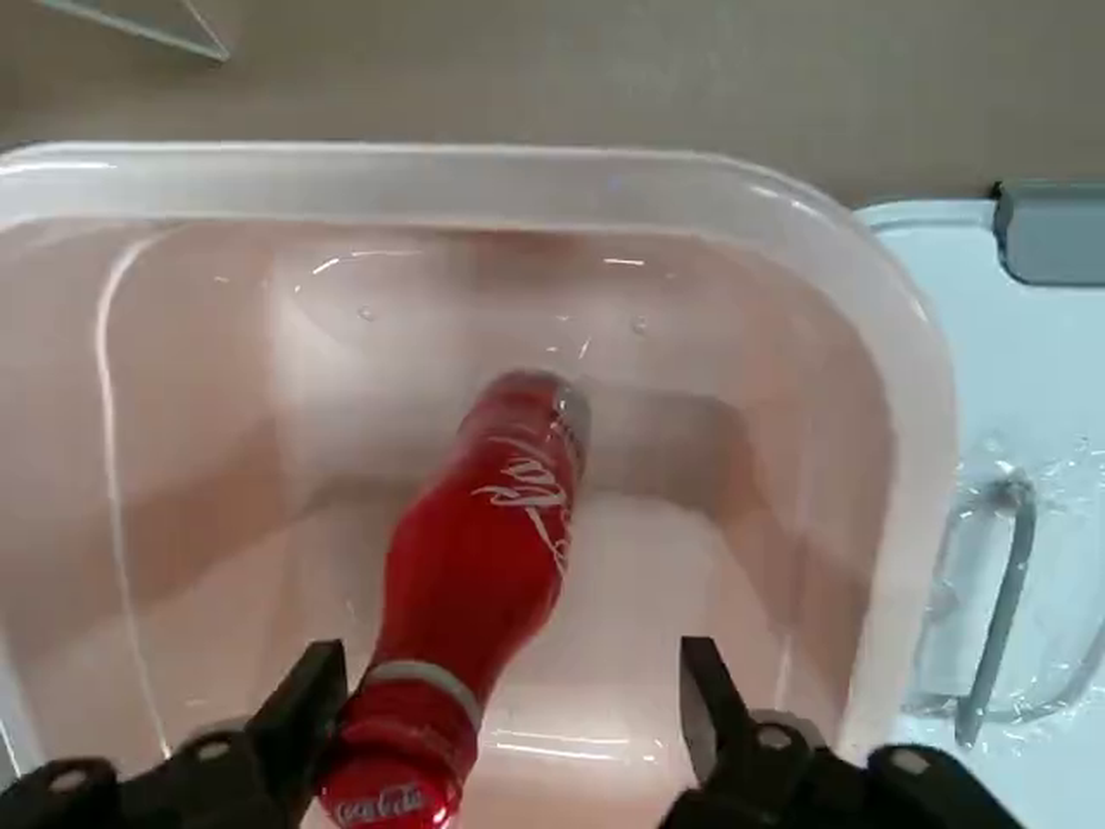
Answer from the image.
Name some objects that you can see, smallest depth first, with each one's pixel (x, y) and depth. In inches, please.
1. red Coca-Cola bottle: [475, 567], 6.5 in
2. clear plastic bin: [228, 373], 10.1 in
3. clear plastic wrap: [1010, 650], 11.6 in

